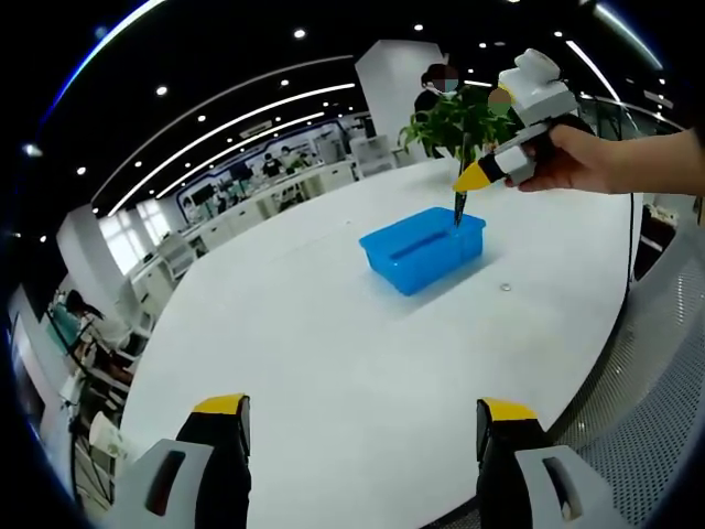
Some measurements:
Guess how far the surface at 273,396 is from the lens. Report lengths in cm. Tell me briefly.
Maybe 22.9 cm.

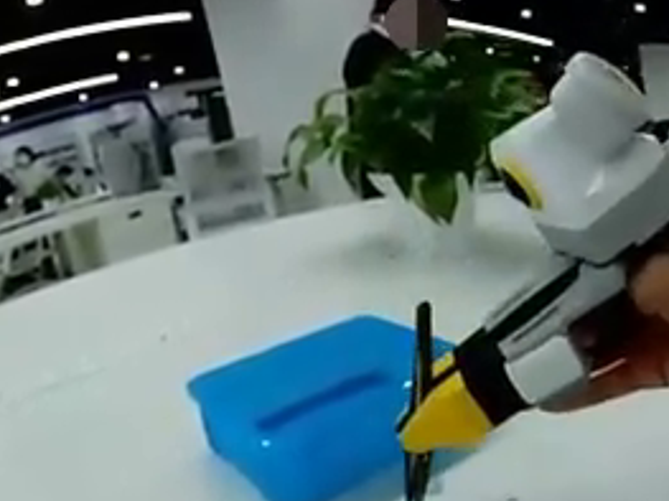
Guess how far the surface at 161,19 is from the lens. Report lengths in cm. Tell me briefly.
Maybe 439.3 cm.

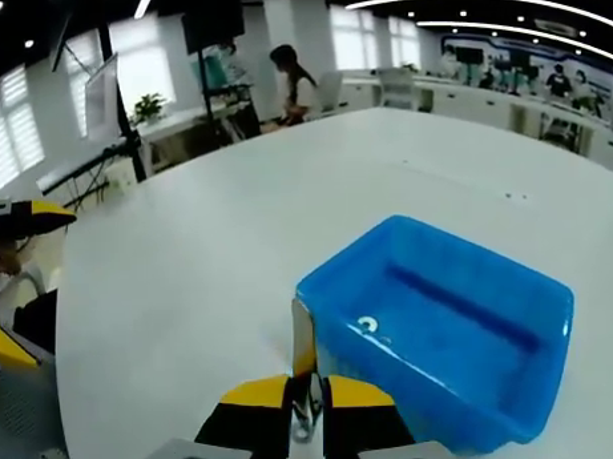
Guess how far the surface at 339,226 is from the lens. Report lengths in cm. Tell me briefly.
Maybe 33.0 cm.

